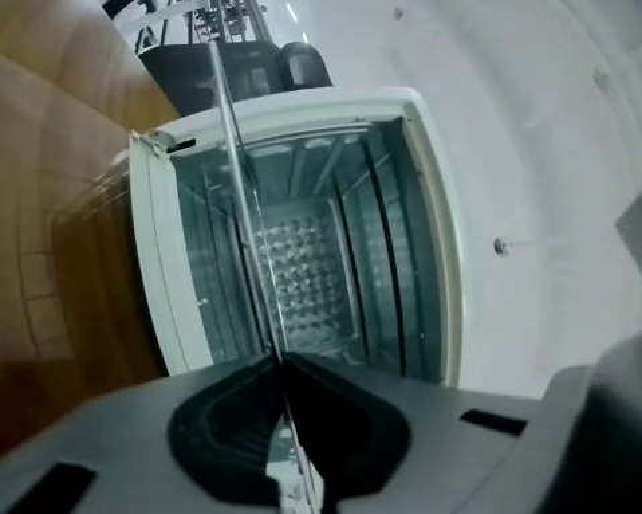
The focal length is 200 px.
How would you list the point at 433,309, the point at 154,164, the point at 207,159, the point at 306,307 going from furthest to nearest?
the point at 306,307 → the point at 433,309 → the point at 207,159 → the point at 154,164

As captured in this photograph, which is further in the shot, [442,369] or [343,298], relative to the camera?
[343,298]

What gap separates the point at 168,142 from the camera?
0.394 feet

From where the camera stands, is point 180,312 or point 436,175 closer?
point 180,312

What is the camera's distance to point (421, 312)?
21.3cm

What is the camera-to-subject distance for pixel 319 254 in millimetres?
405

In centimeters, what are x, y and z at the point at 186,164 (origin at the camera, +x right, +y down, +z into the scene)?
(-11.6, -8.4, 14.3)

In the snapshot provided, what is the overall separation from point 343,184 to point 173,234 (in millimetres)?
281

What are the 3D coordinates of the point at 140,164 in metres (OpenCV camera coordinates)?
(-0.131, -0.071, 0.103)

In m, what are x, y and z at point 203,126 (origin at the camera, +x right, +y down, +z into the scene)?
(-0.089, -0.105, 0.125)

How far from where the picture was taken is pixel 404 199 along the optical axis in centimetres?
20.7

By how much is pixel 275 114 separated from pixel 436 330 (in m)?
0.25

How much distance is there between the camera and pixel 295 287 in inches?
15.74

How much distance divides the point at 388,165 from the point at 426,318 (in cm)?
17.0

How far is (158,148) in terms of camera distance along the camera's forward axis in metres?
0.12

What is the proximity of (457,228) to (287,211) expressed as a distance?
0.30 m

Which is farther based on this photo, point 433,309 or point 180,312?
point 433,309

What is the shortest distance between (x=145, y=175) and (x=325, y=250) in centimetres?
33.2

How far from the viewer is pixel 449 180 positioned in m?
0.16

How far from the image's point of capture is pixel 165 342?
4.22 inches

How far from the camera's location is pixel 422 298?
209 mm

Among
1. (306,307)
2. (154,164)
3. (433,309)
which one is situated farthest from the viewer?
(306,307)

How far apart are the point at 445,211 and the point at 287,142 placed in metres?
0.15
